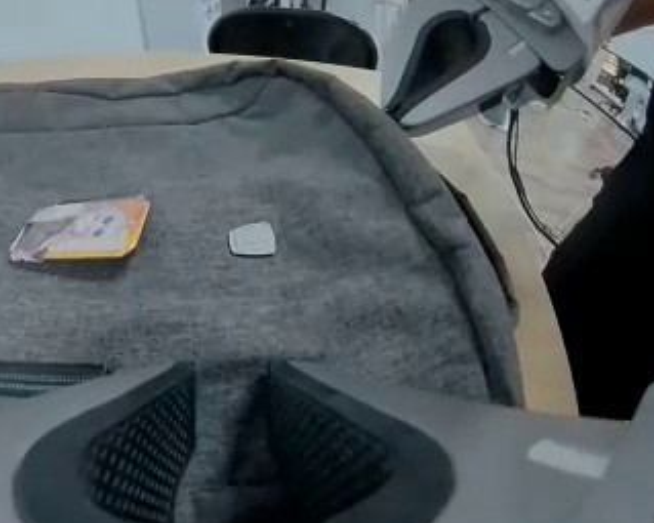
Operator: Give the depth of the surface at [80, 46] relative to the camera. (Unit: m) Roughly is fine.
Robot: 0.63 m.
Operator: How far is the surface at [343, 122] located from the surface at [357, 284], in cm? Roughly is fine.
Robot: 10 cm.
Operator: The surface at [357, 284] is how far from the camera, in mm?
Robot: 134 mm.
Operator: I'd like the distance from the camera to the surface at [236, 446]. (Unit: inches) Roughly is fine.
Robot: 4 in.
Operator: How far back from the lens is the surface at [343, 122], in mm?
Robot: 172 mm.
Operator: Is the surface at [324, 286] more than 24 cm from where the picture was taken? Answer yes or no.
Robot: No.
